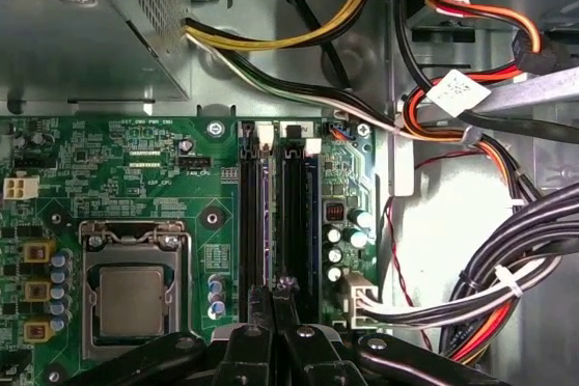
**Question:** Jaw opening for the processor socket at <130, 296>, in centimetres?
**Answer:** 3.1 cm

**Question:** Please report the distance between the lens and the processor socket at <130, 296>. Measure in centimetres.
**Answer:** 19.1 cm

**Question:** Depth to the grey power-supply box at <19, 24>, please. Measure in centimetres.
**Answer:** 8.6 cm

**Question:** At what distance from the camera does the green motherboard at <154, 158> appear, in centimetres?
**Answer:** 20.0 cm

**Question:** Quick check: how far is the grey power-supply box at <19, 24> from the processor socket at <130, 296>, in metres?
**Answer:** 0.143 m

